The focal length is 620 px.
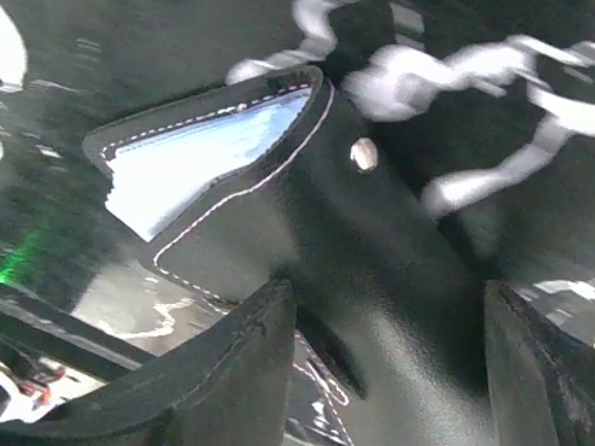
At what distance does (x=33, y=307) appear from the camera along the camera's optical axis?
10.52 inches

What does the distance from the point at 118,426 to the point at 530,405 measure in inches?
2.57

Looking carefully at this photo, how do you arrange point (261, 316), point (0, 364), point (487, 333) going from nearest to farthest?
point (261, 316)
point (487, 333)
point (0, 364)

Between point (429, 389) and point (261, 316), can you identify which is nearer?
point (261, 316)

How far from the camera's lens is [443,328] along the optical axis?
0.455 feet

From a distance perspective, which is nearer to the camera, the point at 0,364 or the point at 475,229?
the point at 475,229

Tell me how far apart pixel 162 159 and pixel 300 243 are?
1.51 inches

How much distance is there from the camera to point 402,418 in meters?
0.149

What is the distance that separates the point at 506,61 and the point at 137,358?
21.9cm

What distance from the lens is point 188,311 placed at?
0.219 meters

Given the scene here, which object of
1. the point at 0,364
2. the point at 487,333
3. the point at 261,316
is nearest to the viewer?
the point at 261,316

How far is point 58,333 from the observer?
281 millimetres

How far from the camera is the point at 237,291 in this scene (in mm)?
150

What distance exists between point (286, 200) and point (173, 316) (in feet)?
0.386

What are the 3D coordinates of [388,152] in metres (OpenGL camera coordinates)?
(0.019, 0.015, -0.126)

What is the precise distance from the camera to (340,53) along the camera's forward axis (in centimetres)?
11.1

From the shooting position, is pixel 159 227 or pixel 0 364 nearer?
pixel 159 227

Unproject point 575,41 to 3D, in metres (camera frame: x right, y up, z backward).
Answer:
(0.044, 0.029, -0.091)

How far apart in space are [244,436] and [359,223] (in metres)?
0.046

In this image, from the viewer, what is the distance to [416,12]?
0.098 m

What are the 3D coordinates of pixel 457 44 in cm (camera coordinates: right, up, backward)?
(2.7, 3.0, -10.0)

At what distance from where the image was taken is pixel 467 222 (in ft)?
0.436

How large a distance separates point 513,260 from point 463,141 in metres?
0.037
